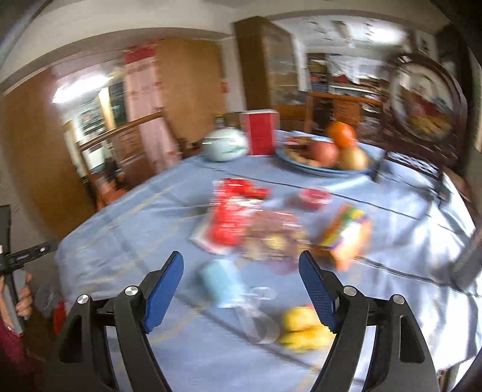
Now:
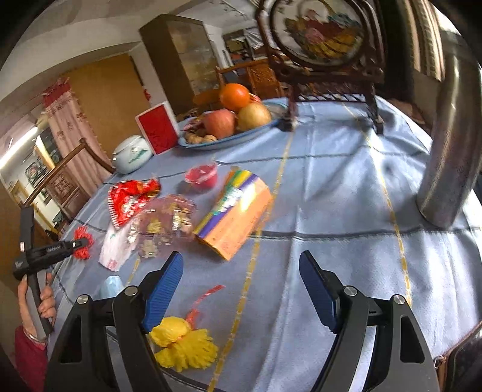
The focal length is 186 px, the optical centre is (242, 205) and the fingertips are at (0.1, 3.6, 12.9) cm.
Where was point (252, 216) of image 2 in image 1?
[358, 245]
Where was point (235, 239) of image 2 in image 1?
[347, 257]
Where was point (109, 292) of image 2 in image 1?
[220, 274]
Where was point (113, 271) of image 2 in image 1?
[212, 253]
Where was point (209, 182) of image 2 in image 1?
[319, 205]
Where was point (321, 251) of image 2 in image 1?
[395, 281]
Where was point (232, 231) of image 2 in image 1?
[348, 251]
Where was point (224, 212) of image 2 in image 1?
[345, 235]
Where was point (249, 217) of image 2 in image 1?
[357, 245]
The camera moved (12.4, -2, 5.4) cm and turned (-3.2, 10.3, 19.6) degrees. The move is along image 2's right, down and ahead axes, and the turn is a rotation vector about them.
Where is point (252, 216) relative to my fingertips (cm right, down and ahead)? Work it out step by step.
Same point in image 1: (358, 245)
Lens distortion: too large to triangulate
Estimated depth ≈ 20.6 cm
Right of the camera = (x − centre x) × depth ÷ focal length = (252 − 242) × 20.6 ÷ 186 = 1.1 cm
Down from the camera = (y − centre y) × depth ÷ focal length = (216 − 205) × 20.6 ÷ 186 = 1.2 cm
Offset = (right, down, depth) − fingertips = (1.1, 1.2, 20.6) − (0.1, 3.6, 12.9) = (1.0, -2.4, 7.7) cm
Would the fingertips close on that exact spot? no
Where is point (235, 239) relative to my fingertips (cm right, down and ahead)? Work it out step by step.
Same point in image 1: (347, 257)
Lens distortion: too large to triangulate
Estimated depth ≈ 18.6 cm
Right of the camera = (x − centre x) × depth ÷ focal length = (235 − 242) × 18.6 ÷ 186 = -0.7 cm
Down from the camera = (y − centre y) × depth ÷ focal length = (239 − 205) × 18.6 ÷ 186 = 3.4 cm
Offset = (right, down, depth) − fingertips = (-0.7, 3.4, 18.6) − (0.1, 3.6, 12.9) = (-0.8, -0.2, 5.7) cm
Would the fingertips close on that exact spot? no
